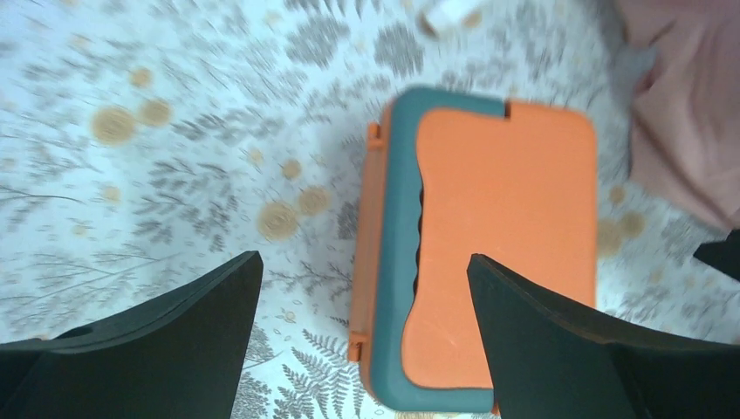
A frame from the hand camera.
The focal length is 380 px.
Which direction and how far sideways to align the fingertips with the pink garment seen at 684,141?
Right by 35 cm.
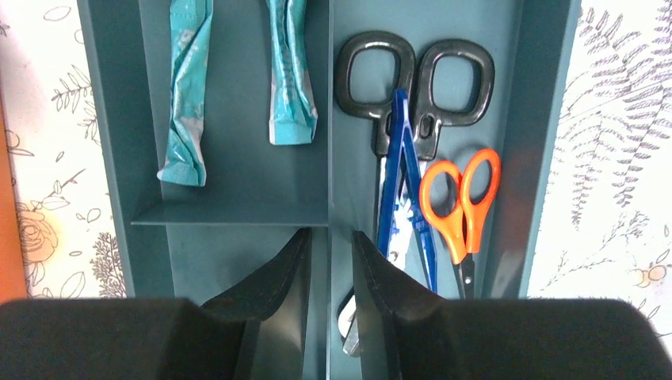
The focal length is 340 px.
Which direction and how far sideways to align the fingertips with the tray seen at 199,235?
Left by 6 cm.
